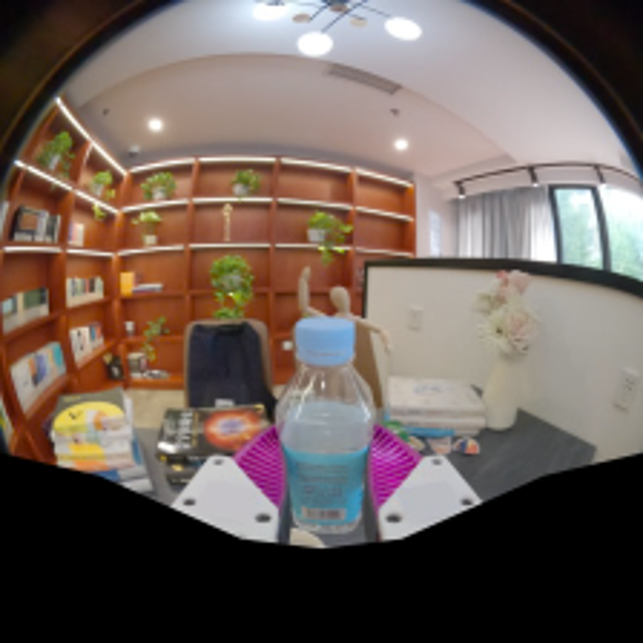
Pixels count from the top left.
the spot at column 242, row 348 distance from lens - 0.94 metres
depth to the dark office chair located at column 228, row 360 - 0.93 metres
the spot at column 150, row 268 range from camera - 1.98 metres
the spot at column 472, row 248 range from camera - 2.48 metres
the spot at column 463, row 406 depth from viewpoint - 0.46 metres
